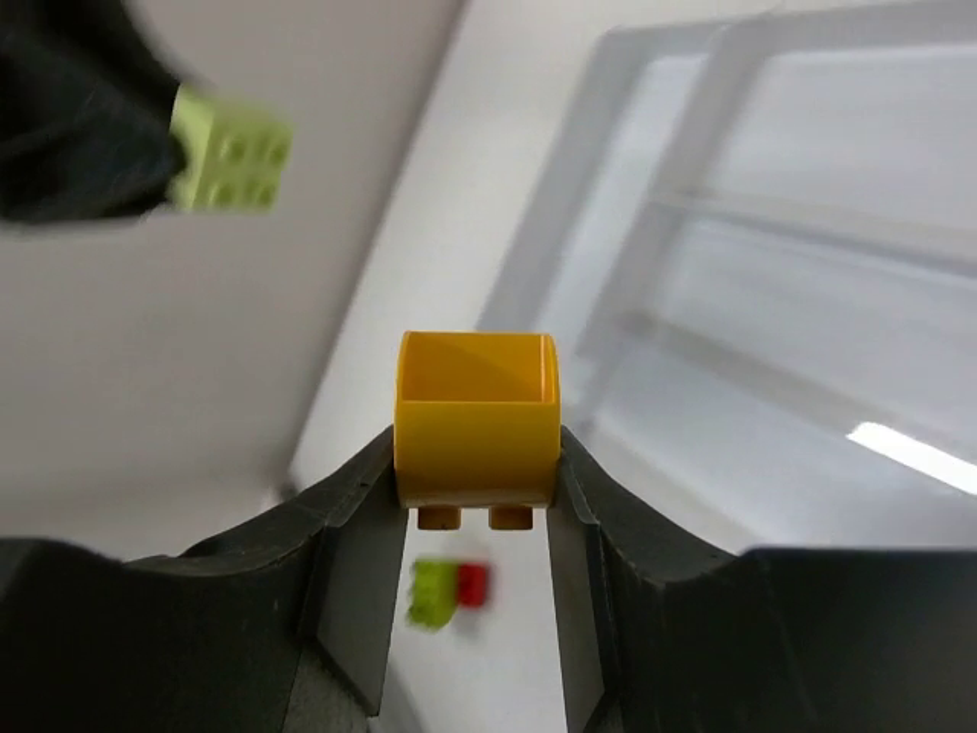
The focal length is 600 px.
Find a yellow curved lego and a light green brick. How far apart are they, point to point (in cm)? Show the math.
Yellow curved lego: pixel (477, 419), depth ≈ 11.3 cm
Light green brick: pixel (235, 144), depth ≈ 19.0 cm
Offset in the image plane ≈ 11.4 cm
Depth offset = 19.0 - 11.3 = 7.7 cm
Total distance = √(offset in the image plane² + depth offset²) = √(11.4² + 7.7²) = 13.8 cm
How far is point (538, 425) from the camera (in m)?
0.11
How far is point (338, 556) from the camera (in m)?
0.08
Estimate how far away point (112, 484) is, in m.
0.68
